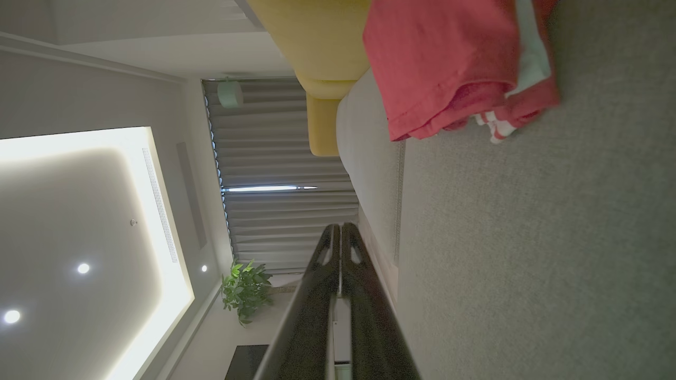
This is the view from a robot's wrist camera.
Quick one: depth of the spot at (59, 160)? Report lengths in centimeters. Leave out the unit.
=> 188.7
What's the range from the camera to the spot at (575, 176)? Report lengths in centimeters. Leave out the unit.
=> 11.7
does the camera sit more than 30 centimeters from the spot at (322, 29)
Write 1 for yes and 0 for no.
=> 1
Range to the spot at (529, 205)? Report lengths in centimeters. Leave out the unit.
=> 14.3
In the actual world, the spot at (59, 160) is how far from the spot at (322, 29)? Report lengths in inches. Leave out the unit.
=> 97.3
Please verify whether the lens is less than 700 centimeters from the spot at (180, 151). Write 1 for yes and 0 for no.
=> 1
